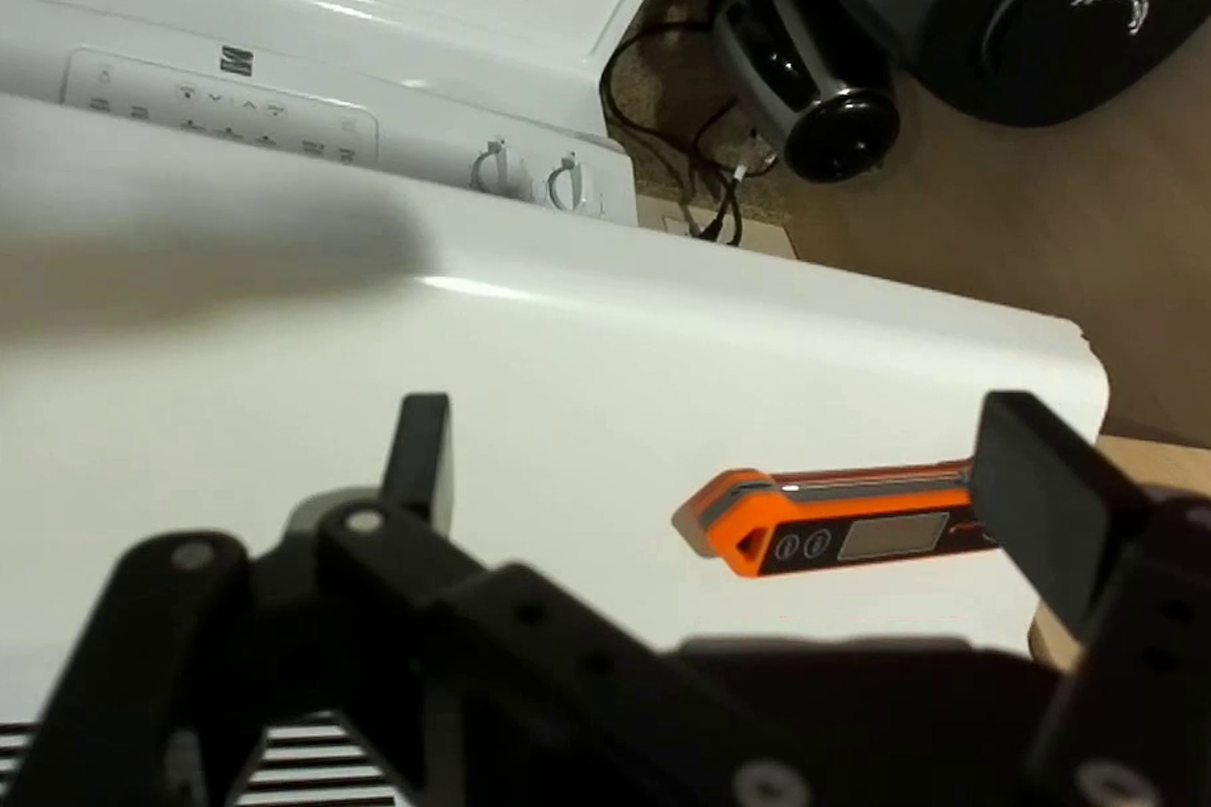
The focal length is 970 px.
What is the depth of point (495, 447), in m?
0.324
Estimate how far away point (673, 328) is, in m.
0.319
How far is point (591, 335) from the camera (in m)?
0.310
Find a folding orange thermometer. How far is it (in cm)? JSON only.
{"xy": [779, 524], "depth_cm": 35.5}
